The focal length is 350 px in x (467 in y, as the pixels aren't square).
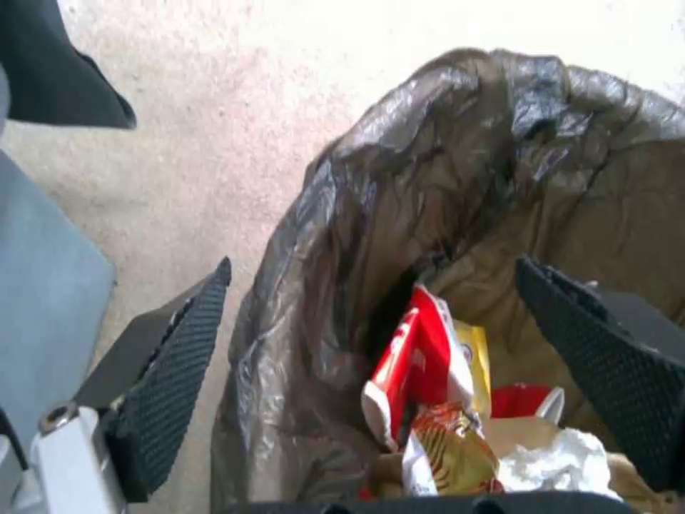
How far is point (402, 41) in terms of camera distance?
0.56 meters

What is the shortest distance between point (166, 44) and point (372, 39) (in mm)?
313

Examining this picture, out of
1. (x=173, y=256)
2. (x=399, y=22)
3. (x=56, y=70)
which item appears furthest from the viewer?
(x=399, y=22)

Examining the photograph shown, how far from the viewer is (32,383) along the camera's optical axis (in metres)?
0.30

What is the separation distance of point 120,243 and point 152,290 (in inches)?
2.52

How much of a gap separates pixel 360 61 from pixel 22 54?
1.322 ft

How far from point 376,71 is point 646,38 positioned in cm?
48.4

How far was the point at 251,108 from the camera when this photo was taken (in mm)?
494

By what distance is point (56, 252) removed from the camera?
316 mm

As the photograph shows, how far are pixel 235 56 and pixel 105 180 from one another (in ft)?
0.73

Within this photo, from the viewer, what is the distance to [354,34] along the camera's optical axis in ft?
1.81

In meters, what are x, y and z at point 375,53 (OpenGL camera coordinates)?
(0.051, 0.241, -0.544)

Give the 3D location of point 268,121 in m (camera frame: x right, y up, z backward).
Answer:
(-0.104, 0.146, -0.489)

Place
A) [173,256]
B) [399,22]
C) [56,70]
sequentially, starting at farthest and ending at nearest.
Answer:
1. [399,22]
2. [173,256]
3. [56,70]

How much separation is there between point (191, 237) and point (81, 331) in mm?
135

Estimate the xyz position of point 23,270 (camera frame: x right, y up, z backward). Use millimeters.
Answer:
(-259, -7, -281)

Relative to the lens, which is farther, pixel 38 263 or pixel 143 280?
pixel 143 280

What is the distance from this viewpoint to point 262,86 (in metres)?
0.51

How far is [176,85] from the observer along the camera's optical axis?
0.49 metres

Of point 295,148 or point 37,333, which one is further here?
point 295,148

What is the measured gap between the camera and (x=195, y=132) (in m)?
0.47

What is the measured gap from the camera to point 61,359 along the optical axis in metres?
0.33

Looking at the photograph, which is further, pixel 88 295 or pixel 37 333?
pixel 88 295
